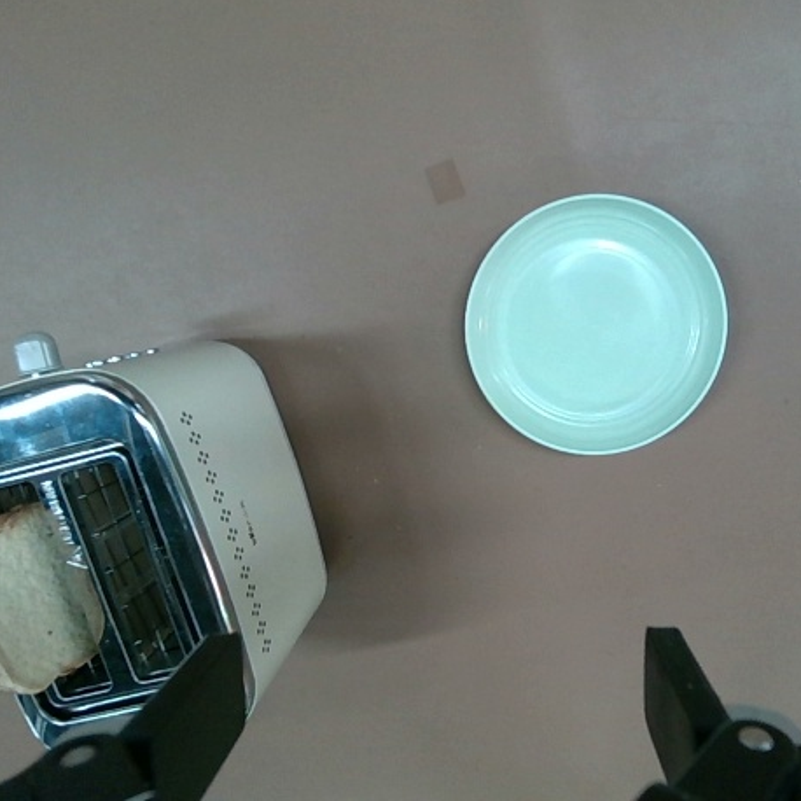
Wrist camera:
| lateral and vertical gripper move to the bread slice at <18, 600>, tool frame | Left by 26.0cm, then down by 7.8cm. |
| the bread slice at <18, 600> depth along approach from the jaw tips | 21.3cm. |
